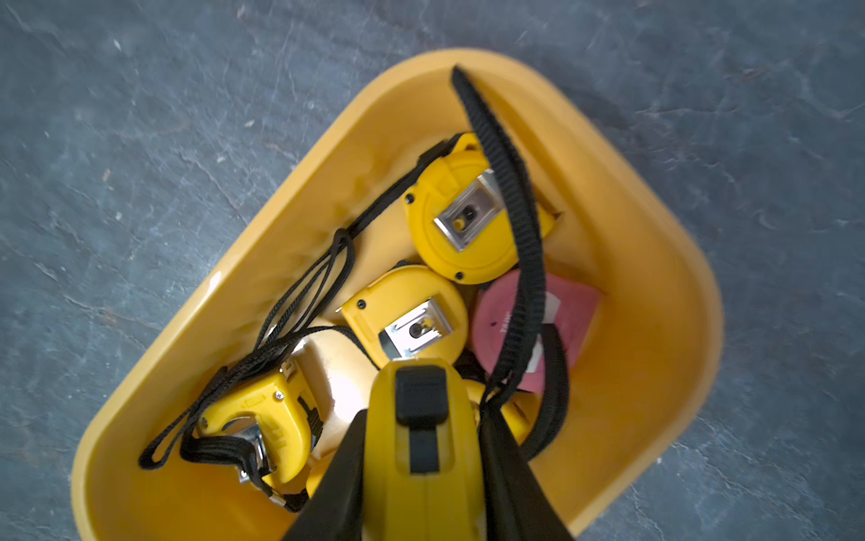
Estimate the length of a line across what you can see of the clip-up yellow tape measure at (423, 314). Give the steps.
True span: about 5.3 cm
Edge pixels: (369, 352), (458, 291)
Span in pixels = sqrt((458 - 369)^2 + (352 - 291)^2) = 108 px
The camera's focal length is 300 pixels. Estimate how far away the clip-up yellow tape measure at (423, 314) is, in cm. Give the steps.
Distance = focal length * true span / span in pixels = 300 * 5.3 / 108 = 14.7 cm
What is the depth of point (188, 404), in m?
0.154
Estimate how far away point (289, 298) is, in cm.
16.8
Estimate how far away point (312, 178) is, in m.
0.110
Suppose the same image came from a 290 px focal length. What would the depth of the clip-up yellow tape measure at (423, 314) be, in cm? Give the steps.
Distance = focal length * true span / span in pixels = 290 * 5.3 / 108 = 14.2 cm
